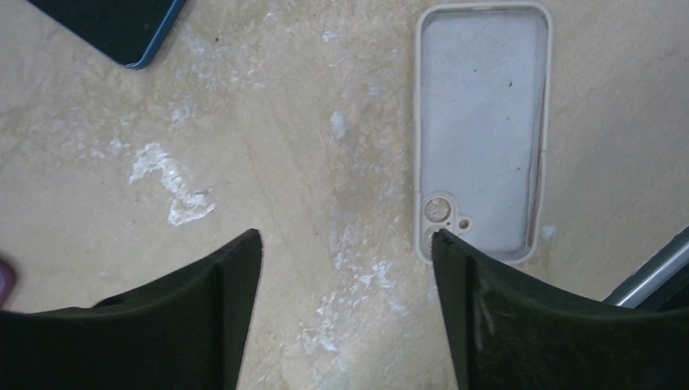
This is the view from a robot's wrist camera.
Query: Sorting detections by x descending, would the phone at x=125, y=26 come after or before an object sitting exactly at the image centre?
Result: after
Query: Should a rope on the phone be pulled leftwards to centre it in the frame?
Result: no
